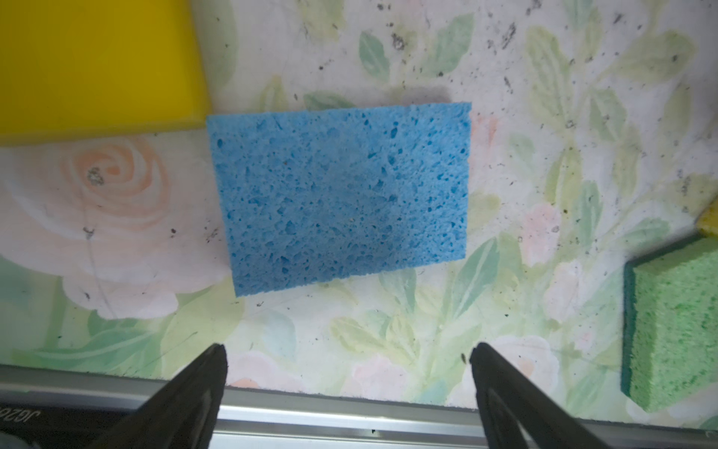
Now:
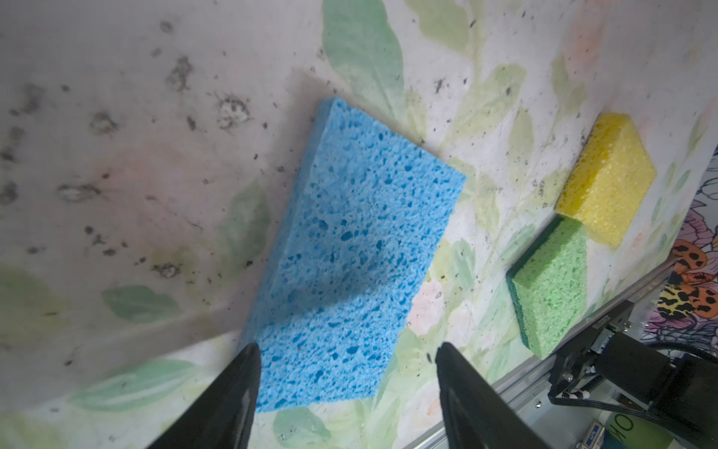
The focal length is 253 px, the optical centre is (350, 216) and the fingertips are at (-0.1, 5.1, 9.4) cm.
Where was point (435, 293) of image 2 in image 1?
[553, 224]
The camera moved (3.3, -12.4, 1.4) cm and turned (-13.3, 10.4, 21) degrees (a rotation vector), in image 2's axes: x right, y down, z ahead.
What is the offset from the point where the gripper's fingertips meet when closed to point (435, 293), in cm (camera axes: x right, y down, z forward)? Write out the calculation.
In image 1: (553, 224)
Lens distortion: small
Without the rotation = (553, 224) rotated by (13.3, -10.4, -21) degrees = (475, 107)
Disparity in y = 107 - 293 = -186 px
Pixels from centre = 107 - 216 = -109 px
Depth = (focal length * move down - pixels from centre * move ahead) / disparity = (253 * (-12.4) - (-109) * 1.4) / (-186) = (-3137.2 - (-152.6)) / (-186) = -2984.6 / (-186) = 16.0 cm
Right of the camera ≈ 5.4 cm
Down from the camera ≈ 4.6 cm
Offset = (right, down, depth) - fingertips = (5.4, 4.6, 16.0) - (-0.1, 5.1, 9.4) = (5.5, -0.5, 6.6) cm
If I closed now, would that point be between the fingertips? no
